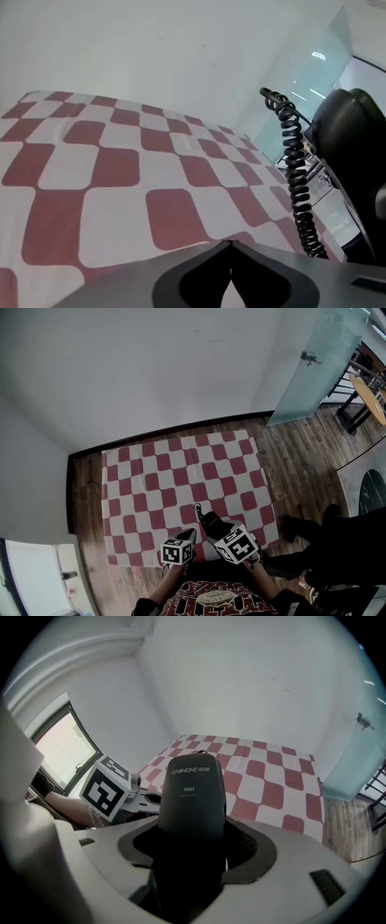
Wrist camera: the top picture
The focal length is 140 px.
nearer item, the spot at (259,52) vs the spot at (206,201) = The spot at (206,201)
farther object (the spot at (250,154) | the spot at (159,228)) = The spot at (250,154)
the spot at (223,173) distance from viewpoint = 27.6 centimeters
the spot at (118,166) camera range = 19.9 centimeters
